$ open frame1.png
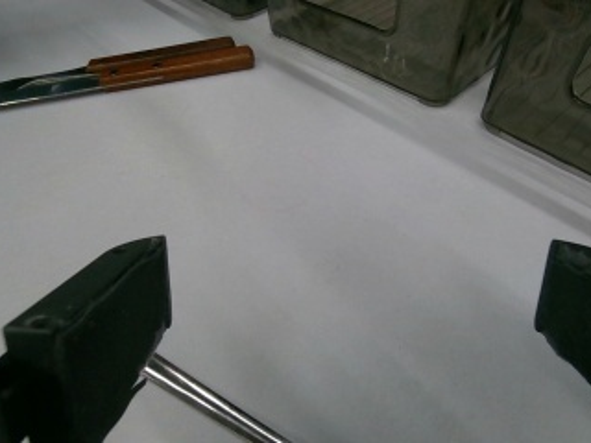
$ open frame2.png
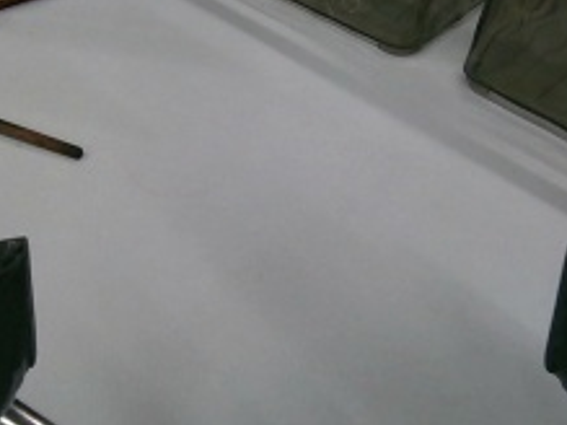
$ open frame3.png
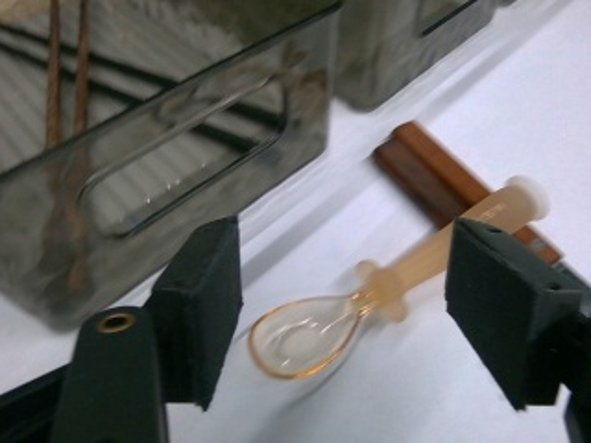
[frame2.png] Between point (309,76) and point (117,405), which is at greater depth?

Point (309,76) is the farther one.

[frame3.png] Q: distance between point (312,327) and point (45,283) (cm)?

Just about 9.4 centimetres.

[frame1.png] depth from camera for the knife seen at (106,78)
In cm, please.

The depth is 25.4 centimetres.

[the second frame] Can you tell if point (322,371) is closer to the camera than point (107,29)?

yep

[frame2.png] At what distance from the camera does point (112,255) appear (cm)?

Maybe 16.4 centimetres.

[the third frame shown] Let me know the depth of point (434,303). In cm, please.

Depth: 16.1 centimetres.

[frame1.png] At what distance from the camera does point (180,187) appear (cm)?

Its depth is about 19.7 centimetres.

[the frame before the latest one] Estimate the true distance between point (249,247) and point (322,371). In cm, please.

It's about 4.3 centimetres.

